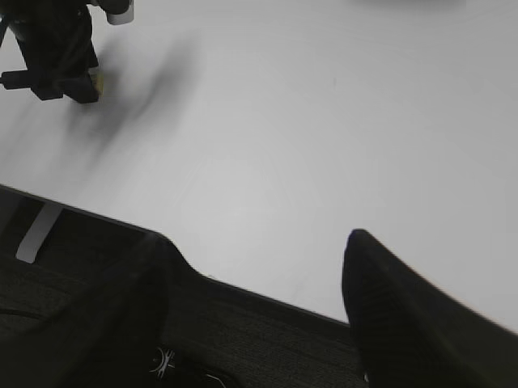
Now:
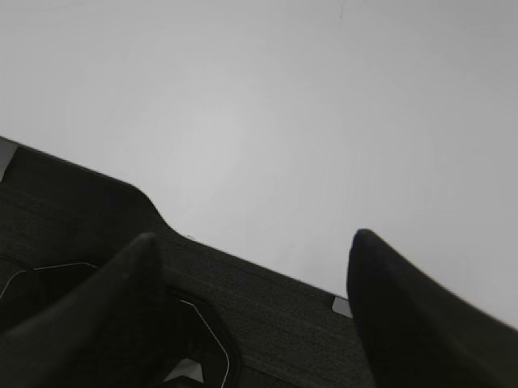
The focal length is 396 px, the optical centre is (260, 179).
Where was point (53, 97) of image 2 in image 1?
[94, 164]
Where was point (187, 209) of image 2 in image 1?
[208, 251]
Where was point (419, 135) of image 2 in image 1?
[413, 174]
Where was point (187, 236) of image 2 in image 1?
[208, 275]
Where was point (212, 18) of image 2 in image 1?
[226, 92]
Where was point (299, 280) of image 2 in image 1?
[314, 311]
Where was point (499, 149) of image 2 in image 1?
[489, 181]
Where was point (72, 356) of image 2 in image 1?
on the gripper
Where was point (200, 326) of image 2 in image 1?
out of view
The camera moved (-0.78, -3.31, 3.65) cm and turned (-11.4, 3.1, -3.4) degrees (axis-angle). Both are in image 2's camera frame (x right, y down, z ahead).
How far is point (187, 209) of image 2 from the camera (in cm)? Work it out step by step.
Same point in image 1: (208, 251)
Lens distortion: small
Without the rotation = (208, 251) rotated by (11.4, -3.1, 3.4) degrees = (185, 168)
Shift in y = 168 - 209 = -41 px
Pixels from centre = 168 - 179 = -11 px
Depth = (focal length * move down - pixels from centre * move ahead) / shift = (396 * (-3.31) - (-11) * 3.65) / (-41) = (-1310.76 - (-40.15)) / (-41) = -1270.61 / (-41) = 31.0 cm
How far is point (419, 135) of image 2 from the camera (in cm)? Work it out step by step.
Same point in image 1: (413, 174)
Lens distortion: small
Without the rotation = (413, 174) rotated by (11.4, -3.1, 3.4) degrees = (394, 103)
Shift in y = 103 - 135 = -32 px
Pixels from centre = 103 - 179 = -76 px
Depth = (focal length * move down - pixels from centre * move ahead) / shift = (396 * (-3.31) - (-76) * 3.65) / (-32) = (-1310.76 - (-277.4)) / (-32) = -1033.36 / (-32) = 32.3 cm
